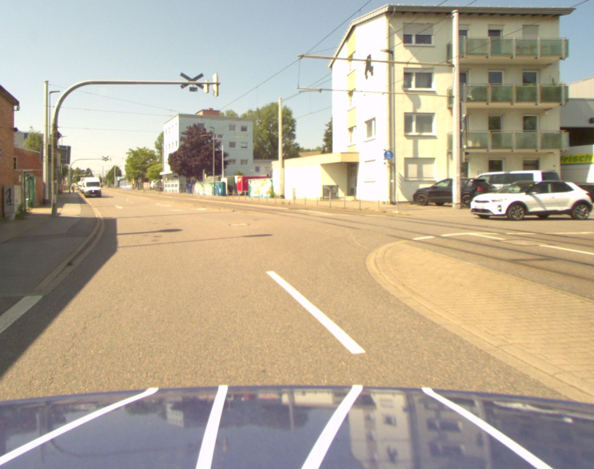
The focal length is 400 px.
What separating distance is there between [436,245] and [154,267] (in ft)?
22.2

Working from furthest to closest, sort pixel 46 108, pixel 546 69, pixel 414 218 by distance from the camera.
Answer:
pixel 546 69
pixel 46 108
pixel 414 218

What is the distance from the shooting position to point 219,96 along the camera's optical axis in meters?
19.6

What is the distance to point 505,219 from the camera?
1644 centimetres

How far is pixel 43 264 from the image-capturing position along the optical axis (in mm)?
7375

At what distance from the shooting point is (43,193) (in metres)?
27.2

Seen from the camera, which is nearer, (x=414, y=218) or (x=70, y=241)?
(x=70, y=241)

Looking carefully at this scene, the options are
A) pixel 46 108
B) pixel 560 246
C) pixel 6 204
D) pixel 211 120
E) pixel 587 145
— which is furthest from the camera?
pixel 211 120

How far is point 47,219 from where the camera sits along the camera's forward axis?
1570cm

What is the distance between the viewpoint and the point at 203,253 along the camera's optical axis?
913 cm

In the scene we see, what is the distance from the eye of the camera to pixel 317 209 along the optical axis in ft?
81.5

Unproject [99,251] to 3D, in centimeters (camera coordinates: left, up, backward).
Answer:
(499, -47, -934)

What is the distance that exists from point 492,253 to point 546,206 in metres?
8.69

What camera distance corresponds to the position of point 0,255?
26.0ft

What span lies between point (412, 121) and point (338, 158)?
5628mm

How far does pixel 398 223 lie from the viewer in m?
16.1

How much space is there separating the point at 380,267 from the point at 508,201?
432 inches

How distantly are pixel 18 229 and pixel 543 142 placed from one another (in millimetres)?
27732

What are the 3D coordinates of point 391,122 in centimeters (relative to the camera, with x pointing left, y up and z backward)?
(-547, 687, -2502)

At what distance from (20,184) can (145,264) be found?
42.6ft

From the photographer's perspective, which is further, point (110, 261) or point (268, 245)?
point (268, 245)

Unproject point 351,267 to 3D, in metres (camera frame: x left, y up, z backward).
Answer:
(-0.90, -0.57, -7.73)
